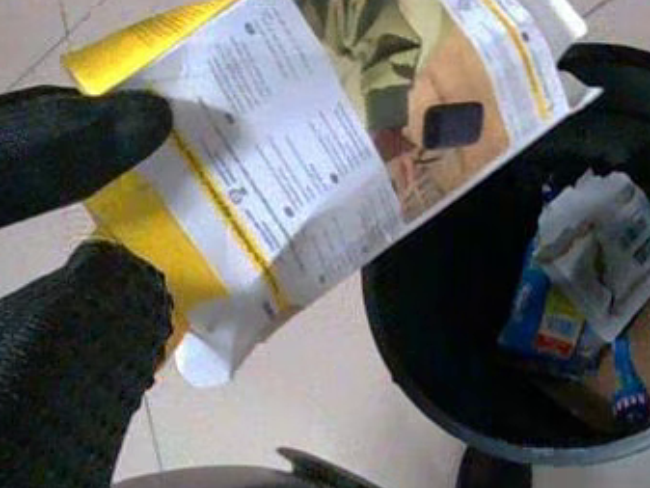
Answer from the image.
> Tell me: point <290, 296> or point <4, 211>, which is nearer the camera?
point <4, 211>
> quick q: point <425, 326> under 9 in from the cam?
no
> does point <240, 74> exceed 5 in in distance from the camera
yes
> Out of point <517, 377> and point <417, 207>, which is closer in?
point <417, 207>
